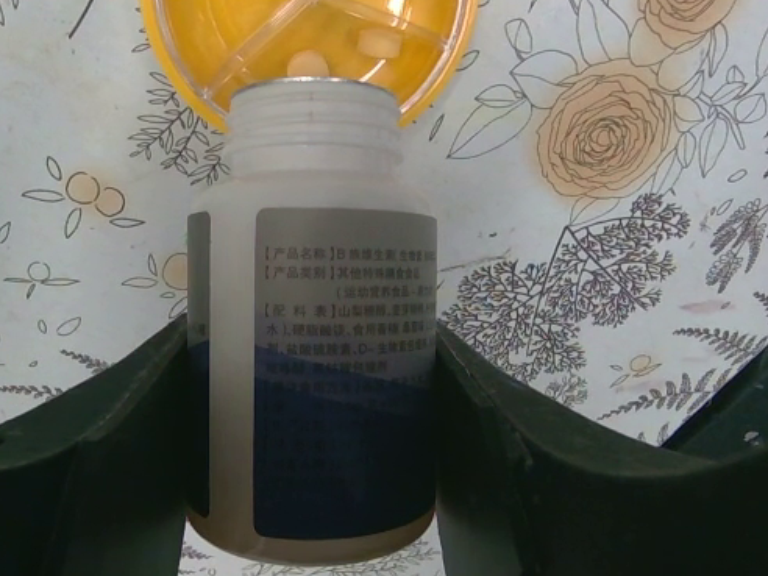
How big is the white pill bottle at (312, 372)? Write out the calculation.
Actual span ≈ 8.3 cm
Edge pixels: (312, 78), (312, 564)
Span in the image = 564 - 78 = 486 px
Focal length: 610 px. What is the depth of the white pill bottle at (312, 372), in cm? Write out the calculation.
Depth = focal length * actual span / span in the image = 610 * 8.3 / 486 = 10.4 cm
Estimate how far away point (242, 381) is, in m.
0.104
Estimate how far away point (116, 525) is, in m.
0.083
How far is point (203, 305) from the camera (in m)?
0.111
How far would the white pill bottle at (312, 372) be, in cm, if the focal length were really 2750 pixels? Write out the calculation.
Depth = focal length * actual span / span in the image = 2750 * 8.3 / 486 = 47.0 cm
